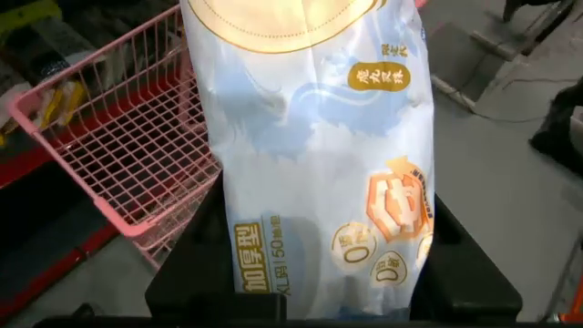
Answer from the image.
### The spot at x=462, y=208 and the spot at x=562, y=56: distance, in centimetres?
Roughly 163.4cm.

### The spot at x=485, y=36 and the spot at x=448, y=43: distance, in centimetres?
Roughly 32.7cm.

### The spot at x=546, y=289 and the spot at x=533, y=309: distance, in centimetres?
Roughly 12.4cm.

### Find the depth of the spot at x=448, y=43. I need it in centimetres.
Roughly 188.6cm.

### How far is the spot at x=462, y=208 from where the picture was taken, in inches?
52.6in.

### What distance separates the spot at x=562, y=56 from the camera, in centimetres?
It's about 206.1cm away.

